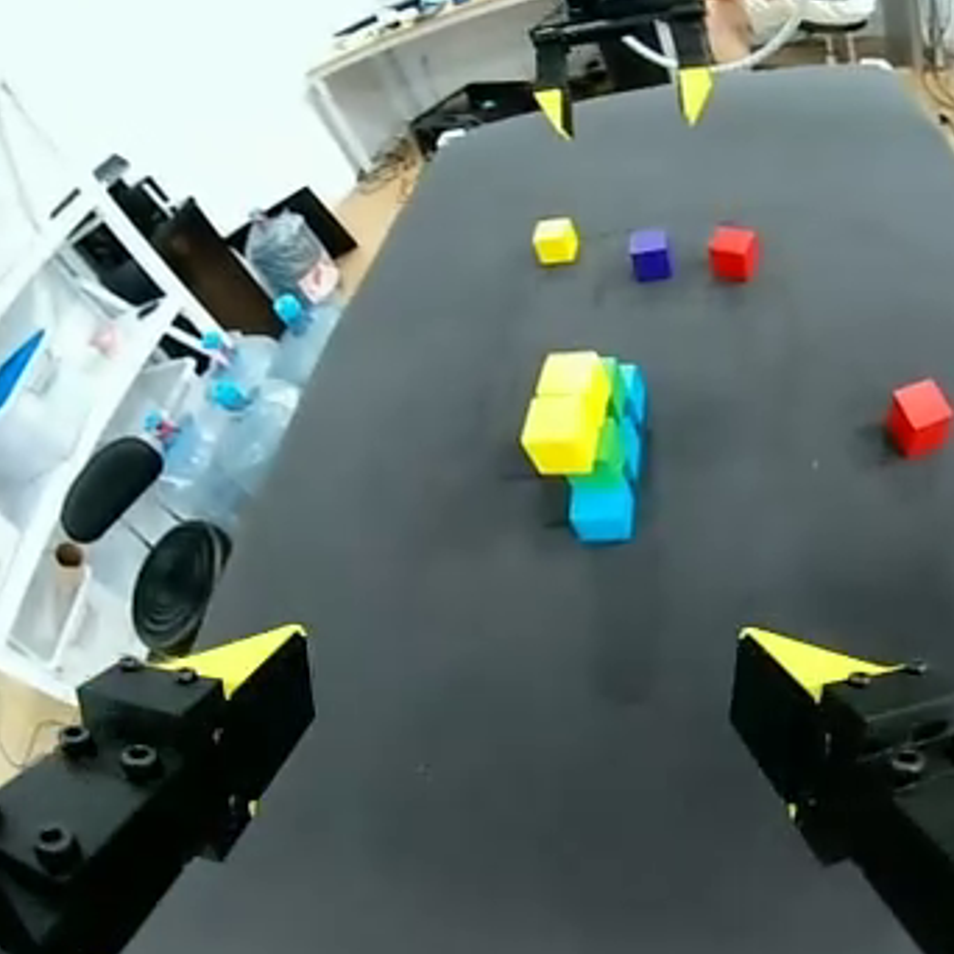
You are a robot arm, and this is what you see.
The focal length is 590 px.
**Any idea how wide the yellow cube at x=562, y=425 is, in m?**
0.038 m

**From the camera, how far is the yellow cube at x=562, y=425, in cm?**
30.1 cm

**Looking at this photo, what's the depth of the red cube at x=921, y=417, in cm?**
28.2 cm

